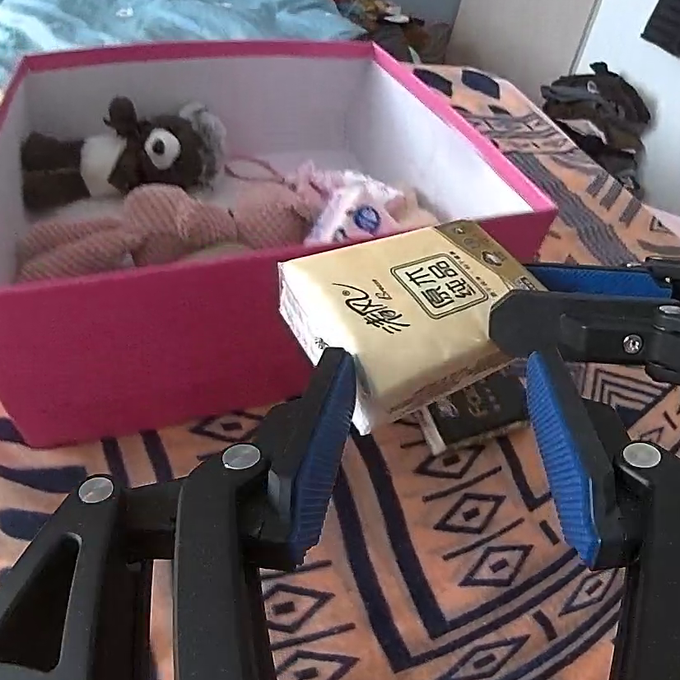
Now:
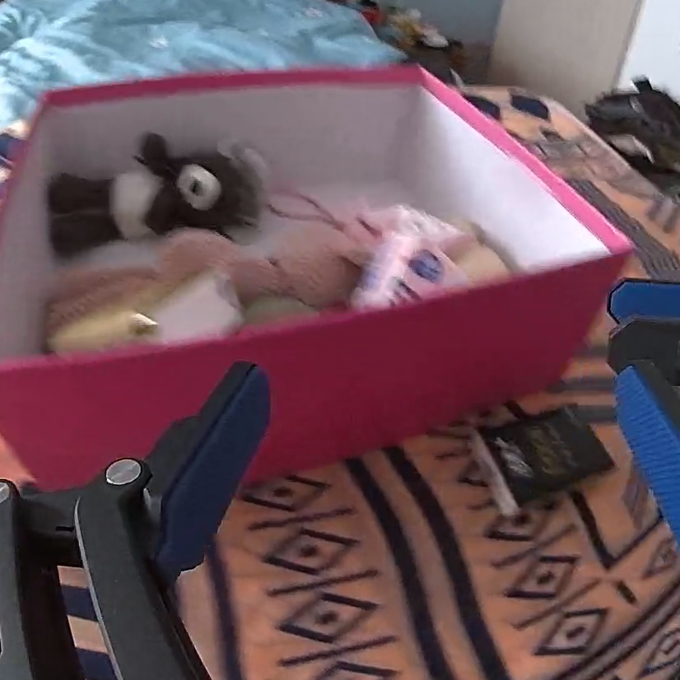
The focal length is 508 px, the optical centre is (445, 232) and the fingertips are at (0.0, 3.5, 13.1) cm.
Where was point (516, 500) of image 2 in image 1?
[444, 440]
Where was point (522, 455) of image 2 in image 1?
[450, 397]
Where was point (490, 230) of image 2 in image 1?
[430, 195]
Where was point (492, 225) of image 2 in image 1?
[432, 191]
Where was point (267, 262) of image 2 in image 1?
[224, 211]
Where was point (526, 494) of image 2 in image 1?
[454, 435]
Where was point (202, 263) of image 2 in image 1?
[164, 212]
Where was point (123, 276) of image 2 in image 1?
[90, 229]
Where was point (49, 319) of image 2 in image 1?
[22, 269]
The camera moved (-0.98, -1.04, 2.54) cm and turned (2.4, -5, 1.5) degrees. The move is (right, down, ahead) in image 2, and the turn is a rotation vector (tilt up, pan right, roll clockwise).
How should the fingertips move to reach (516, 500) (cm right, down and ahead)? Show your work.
Match in image 1: (444, 440)
Lens distortion: too large to triangulate
Depth by eye ~ 20.8 cm
Right of the camera ~ 3.2 cm
Down from the camera ~ 12.3 cm
From the fingertips = (right, down, depth) - fingertips = (3.2, 12.3, 20.8) - (0.0, 3.5, 13.1) = (3.2, 8.8, 7.7) cm
Between the fingers? no
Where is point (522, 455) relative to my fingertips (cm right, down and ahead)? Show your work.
Match in image 1: (450, 397)
Lens distortion: too large to triangulate
Depth by eye ~ 22.9 cm
Right of the camera ~ 3.7 cm
Down from the camera ~ 10.9 cm
From the fingertips = (right, down, depth) - fingertips = (3.7, 10.9, 22.9) - (0.0, 3.5, 13.1) = (3.7, 7.4, 9.8) cm
Between the fingers? no
